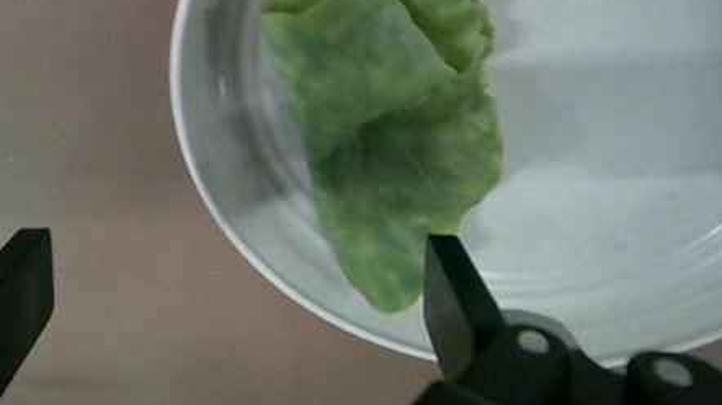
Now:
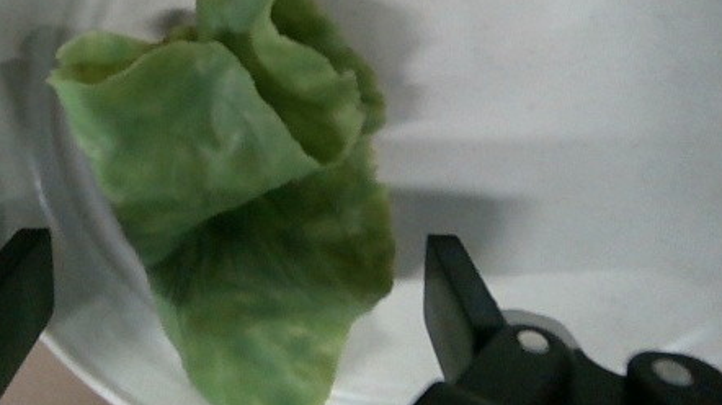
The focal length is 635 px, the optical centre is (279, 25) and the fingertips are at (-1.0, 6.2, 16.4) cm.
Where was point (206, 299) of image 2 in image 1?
[356, 190]
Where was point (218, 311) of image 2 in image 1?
[364, 200]
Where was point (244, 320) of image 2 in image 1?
[383, 209]
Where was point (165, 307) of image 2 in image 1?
[325, 197]
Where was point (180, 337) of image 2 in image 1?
[335, 221]
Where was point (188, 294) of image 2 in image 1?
[343, 186]
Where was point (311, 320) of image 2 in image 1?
[431, 212]
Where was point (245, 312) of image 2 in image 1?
[384, 202]
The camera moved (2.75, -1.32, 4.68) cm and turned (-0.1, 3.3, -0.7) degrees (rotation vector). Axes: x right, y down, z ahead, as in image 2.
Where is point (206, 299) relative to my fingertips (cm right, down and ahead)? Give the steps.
Match in image 1: (356, 190)
Lens distortion: small
Corrected for the turn = (356, 190) rotated by (0.1, -3.3, 0.7) degrees = (317, 189)
Parallax in x = 317 - 206 = 111 px
Pixels from centre = 317 - 279 = 38 px
Depth = (focal length * move right - pixels from centre * move ahead) / parallax = (635 * 2.75 - 38 * 4.68) / 111 = (1746.25 - 177.84) / 111 = 1568.41 / 111 = 14.1 cm
Right of the camera = (x - centre x) * depth / focal length = (206 - 279) * 14.1 / 635 = -1.6 cm
Down from the camera = (y - centre y) * depth / focal length = (299 - 25) * 14.1 / 635 = 6.1 cm
Offset = (right, down, depth) - fingertips = (-1.6, 6.1, 14.1) - (-1.0, 6.2, 16.4) = (-0.6, -0.1, -2.3) cm
Between the fingers? yes
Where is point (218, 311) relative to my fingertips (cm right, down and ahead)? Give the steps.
Match in image 1: (364, 200)
Lens distortion: small
Corrected for the turn = (364, 200) rotated by (0.1, -3.3, 0.7) degrees = (325, 199)
Parallax in y = 199 - 311 = -112 px
Pixels from centre = 199 - 25 = 174 px
Depth = (focal length * move down - pixels from centre * move ahead) / parallax = (635 * (-1.32) - 174 * 4.68) / (-112) = (-838.2 - 814.32) / (-112) = -1652.52 / (-112) = 14.8 cm
Right of the camera = (x - centre x) * depth / focal length = (218 - 279) * 14.8 / 635 = -1.4 cm
Down from the camera = (y - centre y) * depth / focal length = (311 - 25) * 14.8 / 635 = 6.7 cm
Offset = (right, down, depth) - fingertips = (-1.4, 6.7, 14.8) - (-1.0, 6.2, 16.4) = (-0.4, 0.5, -1.6) cm
Between the fingers? yes
